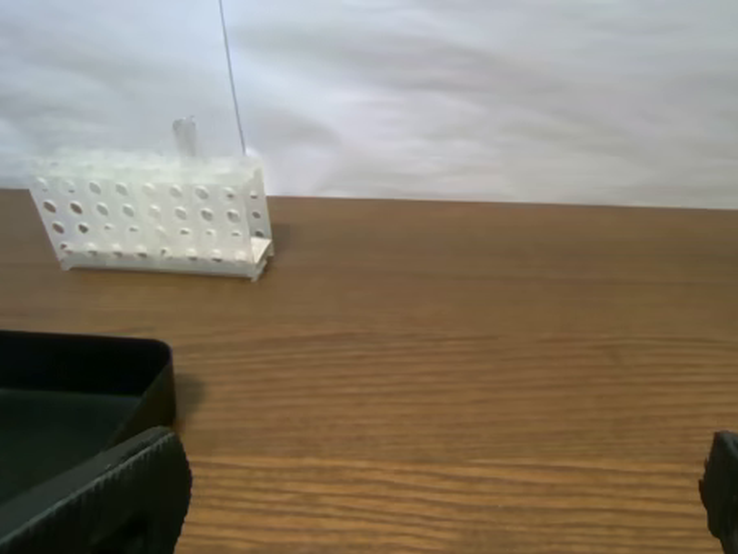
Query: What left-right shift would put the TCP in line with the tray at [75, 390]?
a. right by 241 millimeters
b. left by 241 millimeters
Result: b
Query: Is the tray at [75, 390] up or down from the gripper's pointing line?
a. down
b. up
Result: a
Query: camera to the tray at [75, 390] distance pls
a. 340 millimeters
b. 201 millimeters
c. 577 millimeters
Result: a
